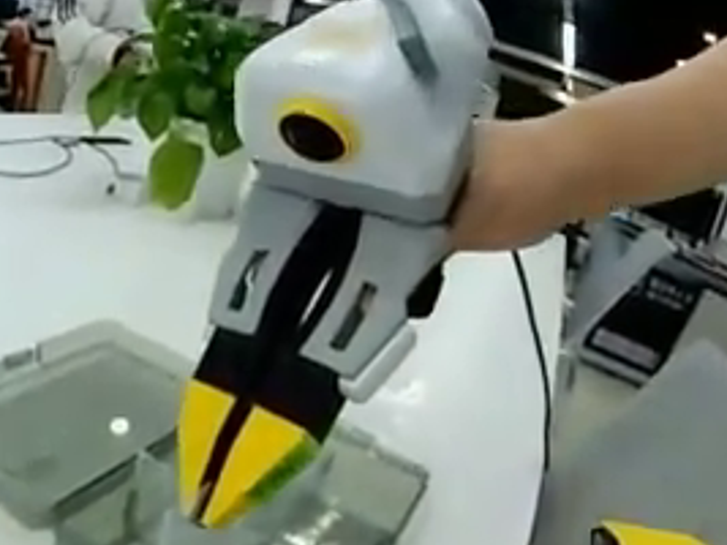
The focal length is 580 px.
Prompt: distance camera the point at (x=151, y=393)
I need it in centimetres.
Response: 31.5

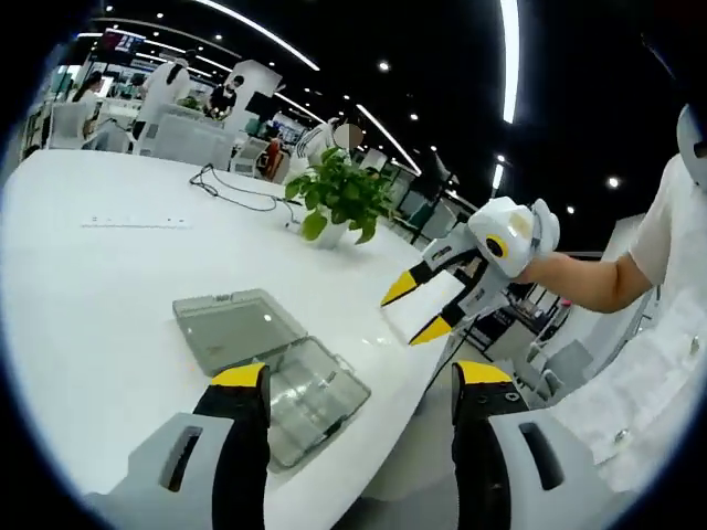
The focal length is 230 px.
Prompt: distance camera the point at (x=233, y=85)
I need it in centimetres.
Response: 253.4

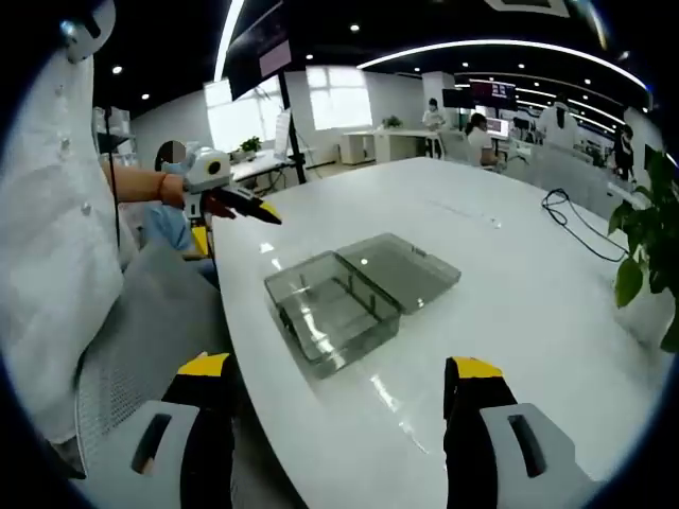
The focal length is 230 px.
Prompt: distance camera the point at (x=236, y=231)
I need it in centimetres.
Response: 59.5

